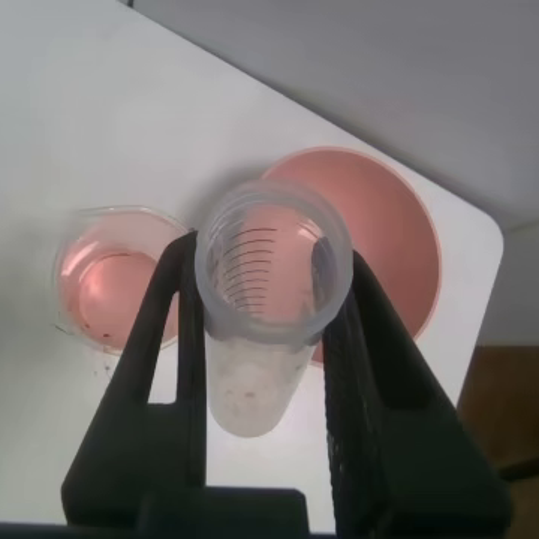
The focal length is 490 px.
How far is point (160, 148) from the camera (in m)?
0.38
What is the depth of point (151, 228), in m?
0.37
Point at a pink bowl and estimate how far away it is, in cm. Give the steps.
Position in the image: (381, 208)
Endpoints: (306, 150), (438, 289)
Size in the image = sqrt((438 - 306)^2 + (289 - 150)^2) = 192 px
Real size: about 13.3 cm
Depth = focal length * real size / size in the image = 490 * 13.3 / 192 = 33.9 cm
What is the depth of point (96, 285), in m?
0.35
